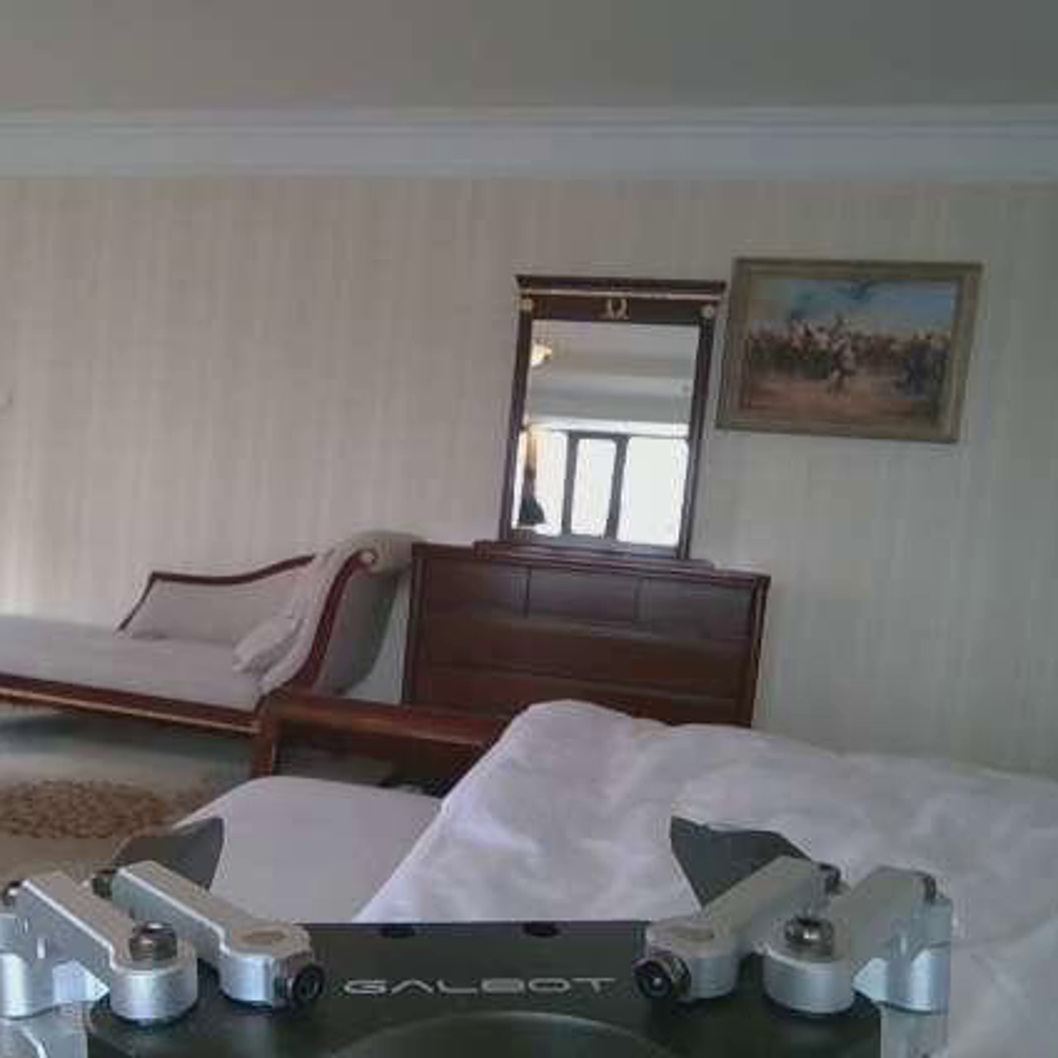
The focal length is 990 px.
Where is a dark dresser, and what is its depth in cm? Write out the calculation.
Location: (517, 625)
Edges: (410, 619), (758, 654)
Size in the image = √((758 - 410)² + (654 - 619)²) = 350 px
True size ≈ 111.3 cm
Depth = focal length × true size / size in the image = 990 × 111.3 / 350 = 314.8 cm
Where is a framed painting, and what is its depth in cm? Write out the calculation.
Location: (837, 348)
Edges: (727, 339), (968, 353)
Size in the image = √((968 - 727)² + (353 - 339)²) = 241 px
True size ≈ 78.4 cm
Depth = focal length × true size / size in the image = 990 × 78.4 / 241 = 322.1 cm
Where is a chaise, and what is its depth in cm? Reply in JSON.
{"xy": [205, 662], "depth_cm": 330.9}
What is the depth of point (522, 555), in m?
3.216
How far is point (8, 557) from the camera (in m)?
4.112
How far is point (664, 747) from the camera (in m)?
1.455
